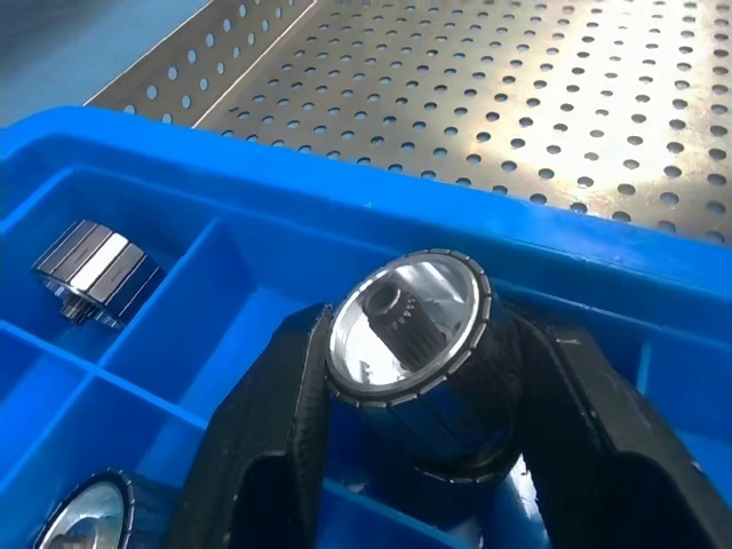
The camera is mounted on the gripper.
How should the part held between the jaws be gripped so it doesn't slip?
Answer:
Firmly, by its outer sides
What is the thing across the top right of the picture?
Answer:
It is a metal sheet perforated with rows of round holes.
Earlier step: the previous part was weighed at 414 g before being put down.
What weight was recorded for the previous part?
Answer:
The previous part was recorded at 414 g.
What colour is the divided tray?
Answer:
Bright blue
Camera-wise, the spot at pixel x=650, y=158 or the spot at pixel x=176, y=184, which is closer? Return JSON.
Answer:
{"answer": "spot at pixel x=176, y=184"}
